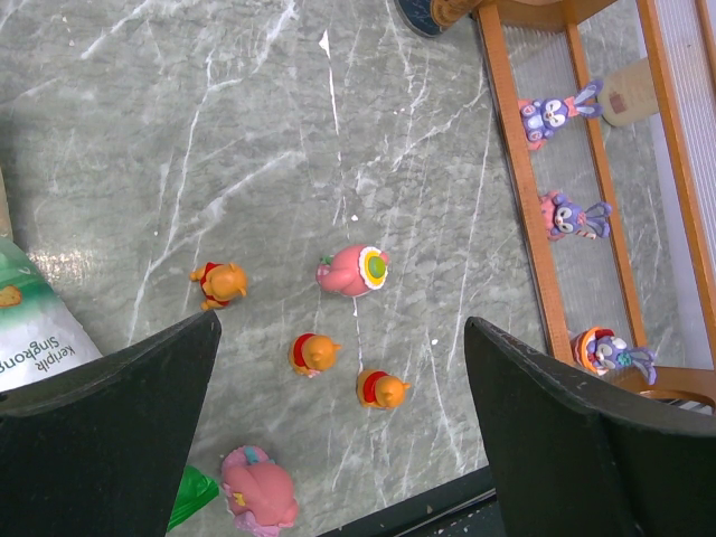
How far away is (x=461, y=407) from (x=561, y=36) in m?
0.50

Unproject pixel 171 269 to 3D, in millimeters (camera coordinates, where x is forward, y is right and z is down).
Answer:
(308, -130, -2)

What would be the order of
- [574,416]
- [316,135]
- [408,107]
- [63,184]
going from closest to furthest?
1. [574,416]
2. [63,184]
3. [316,135]
4. [408,107]

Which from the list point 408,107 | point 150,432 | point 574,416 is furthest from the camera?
point 408,107

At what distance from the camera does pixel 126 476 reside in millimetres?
93

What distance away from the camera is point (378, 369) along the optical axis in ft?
1.27

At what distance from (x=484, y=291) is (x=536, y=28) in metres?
0.36

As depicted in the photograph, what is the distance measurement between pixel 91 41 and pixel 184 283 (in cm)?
17.6

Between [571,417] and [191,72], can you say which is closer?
[571,417]

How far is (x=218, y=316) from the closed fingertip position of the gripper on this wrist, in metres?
0.20

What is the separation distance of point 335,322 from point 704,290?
335 millimetres

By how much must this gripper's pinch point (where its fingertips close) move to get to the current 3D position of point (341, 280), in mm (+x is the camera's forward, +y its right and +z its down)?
(176, -5, -11)

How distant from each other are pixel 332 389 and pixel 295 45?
297 millimetres

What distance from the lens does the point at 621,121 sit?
0.63 m

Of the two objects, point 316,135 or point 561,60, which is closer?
point 316,135

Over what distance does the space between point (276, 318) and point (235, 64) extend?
206mm

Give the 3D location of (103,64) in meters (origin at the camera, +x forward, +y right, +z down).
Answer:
(0.298, -0.174, -0.143)

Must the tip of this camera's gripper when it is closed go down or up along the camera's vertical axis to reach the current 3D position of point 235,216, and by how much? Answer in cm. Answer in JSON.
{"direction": "up", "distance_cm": 6.0}

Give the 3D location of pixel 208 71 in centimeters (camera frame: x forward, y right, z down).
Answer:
(33.6, -11.4, -15.5)

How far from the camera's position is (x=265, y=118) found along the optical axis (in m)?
0.36

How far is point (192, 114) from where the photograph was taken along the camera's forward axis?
32.7 cm

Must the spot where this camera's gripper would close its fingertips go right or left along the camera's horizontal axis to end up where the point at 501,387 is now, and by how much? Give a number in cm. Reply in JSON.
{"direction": "right", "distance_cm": 4.2}

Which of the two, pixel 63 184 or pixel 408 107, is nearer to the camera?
pixel 63 184

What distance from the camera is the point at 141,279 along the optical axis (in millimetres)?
297

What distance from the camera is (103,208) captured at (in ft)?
0.95

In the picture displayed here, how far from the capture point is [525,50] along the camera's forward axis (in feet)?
1.79

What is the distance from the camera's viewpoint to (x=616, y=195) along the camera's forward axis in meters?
0.63
